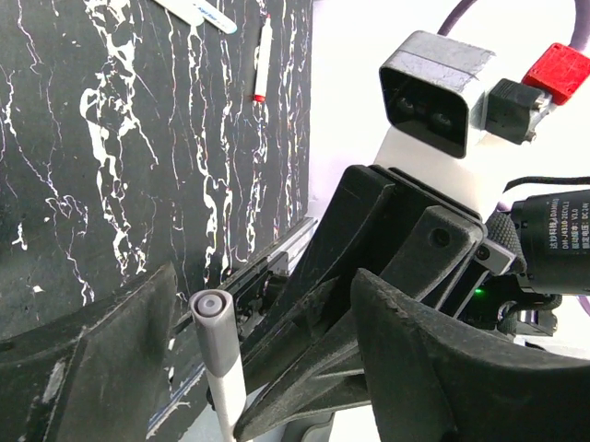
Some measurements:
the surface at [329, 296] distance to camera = 183 mm
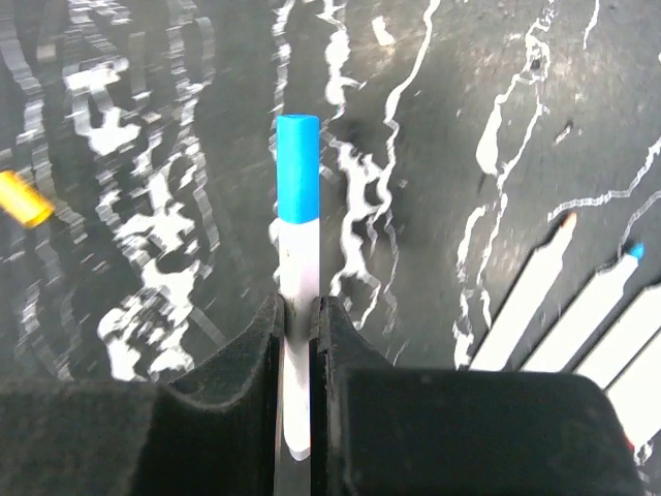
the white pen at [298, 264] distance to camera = 137 mm
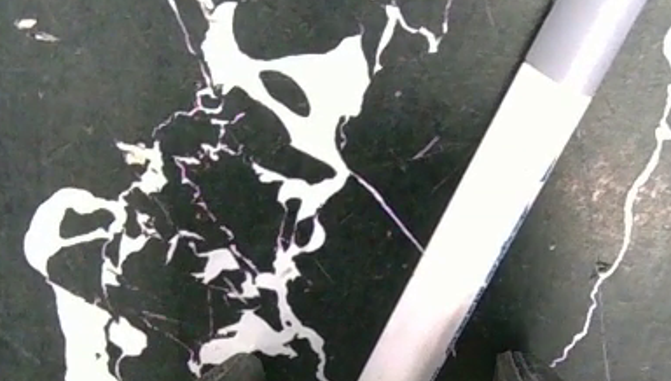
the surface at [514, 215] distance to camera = 131 mm
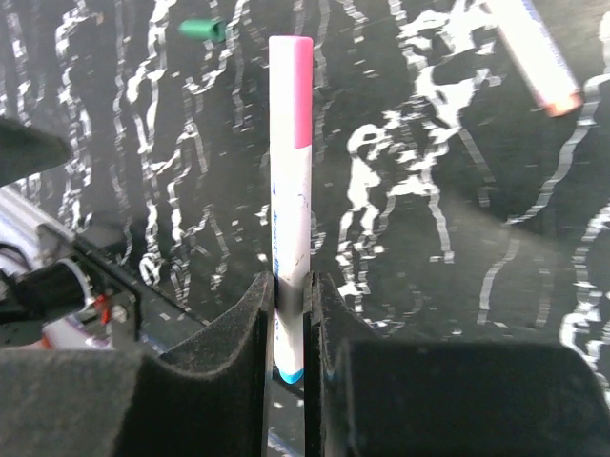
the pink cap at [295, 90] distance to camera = 115 mm
